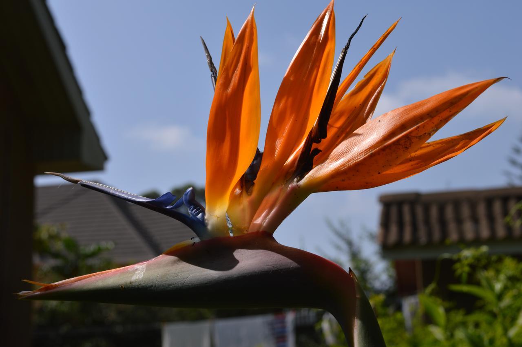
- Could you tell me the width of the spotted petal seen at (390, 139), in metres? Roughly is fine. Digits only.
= 0.02
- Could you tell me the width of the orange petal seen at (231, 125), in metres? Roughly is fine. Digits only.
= 0.02
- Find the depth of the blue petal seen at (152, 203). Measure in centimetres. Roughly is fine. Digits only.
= 37
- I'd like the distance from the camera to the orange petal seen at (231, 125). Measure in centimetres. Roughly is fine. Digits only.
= 39
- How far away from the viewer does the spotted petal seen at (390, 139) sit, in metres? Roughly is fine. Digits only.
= 0.36
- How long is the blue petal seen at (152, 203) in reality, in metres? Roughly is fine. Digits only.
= 0.07
